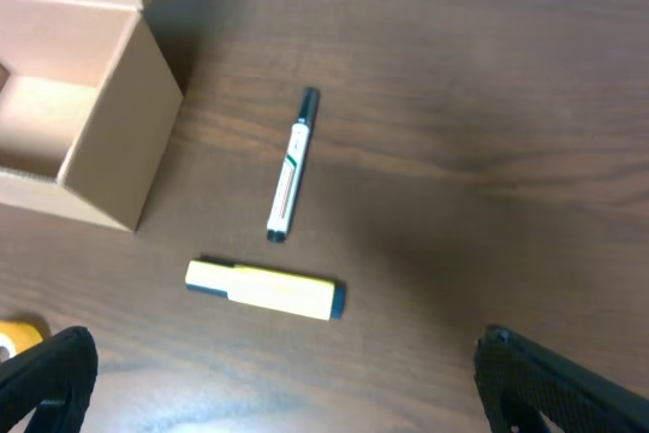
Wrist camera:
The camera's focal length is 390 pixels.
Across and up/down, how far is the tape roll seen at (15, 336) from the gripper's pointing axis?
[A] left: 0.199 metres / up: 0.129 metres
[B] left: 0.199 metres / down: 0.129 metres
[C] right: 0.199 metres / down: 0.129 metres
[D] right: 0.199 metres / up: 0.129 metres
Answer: [B]
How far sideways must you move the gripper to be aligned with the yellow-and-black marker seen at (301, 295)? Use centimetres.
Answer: right: 1.2 centimetres
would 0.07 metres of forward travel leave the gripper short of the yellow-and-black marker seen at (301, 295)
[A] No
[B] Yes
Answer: [B]
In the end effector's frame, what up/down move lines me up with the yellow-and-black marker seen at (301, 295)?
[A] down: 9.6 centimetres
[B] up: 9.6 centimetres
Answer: [A]
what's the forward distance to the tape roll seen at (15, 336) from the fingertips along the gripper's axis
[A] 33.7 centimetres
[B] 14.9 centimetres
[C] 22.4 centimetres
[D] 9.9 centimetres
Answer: [B]
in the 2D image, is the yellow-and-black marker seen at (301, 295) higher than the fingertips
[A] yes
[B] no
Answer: [A]
